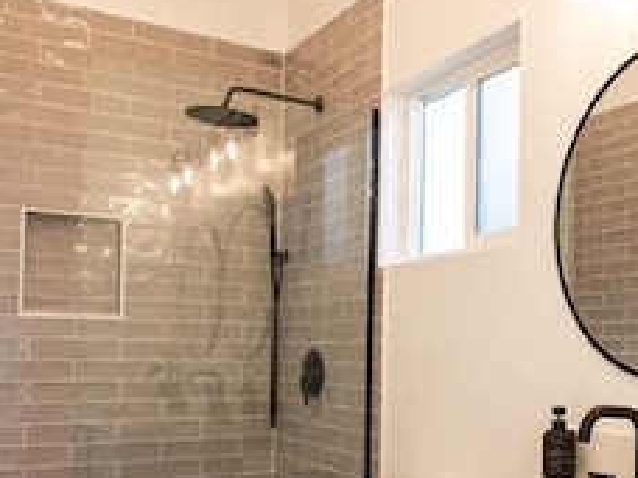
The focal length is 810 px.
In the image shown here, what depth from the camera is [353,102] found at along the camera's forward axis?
2.93 m

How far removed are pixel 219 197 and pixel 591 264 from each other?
165 centimetres

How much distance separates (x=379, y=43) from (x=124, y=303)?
4.02 ft

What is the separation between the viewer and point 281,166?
3.21 m

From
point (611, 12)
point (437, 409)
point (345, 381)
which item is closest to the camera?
point (611, 12)

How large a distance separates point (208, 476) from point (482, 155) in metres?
1.52

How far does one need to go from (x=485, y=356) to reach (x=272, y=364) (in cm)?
115

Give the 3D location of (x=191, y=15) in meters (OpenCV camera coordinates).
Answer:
(-0.46, -0.86, 3.44)

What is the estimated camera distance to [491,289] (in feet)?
6.86

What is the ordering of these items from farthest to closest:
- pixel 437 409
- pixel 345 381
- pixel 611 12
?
1. pixel 345 381
2. pixel 437 409
3. pixel 611 12

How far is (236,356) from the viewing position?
303 centimetres

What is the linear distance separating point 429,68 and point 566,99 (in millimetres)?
669

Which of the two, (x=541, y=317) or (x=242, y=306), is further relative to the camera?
(x=242, y=306)

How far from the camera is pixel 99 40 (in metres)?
3.29

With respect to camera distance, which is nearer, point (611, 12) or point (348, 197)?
point (611, 12)

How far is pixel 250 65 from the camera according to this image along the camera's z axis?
3.53 meters

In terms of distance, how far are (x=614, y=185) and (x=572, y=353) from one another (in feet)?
1.29

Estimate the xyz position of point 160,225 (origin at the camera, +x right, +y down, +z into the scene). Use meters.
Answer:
(-0.51, -0.04, 2.99)

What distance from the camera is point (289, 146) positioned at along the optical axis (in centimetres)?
322

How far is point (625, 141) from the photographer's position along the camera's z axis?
167 cm

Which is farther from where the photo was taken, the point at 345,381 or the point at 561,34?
the point at 345,381

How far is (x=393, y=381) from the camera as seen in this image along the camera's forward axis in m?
2.52

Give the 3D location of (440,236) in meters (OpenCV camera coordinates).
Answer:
(0.40, -0.01, 2.59)
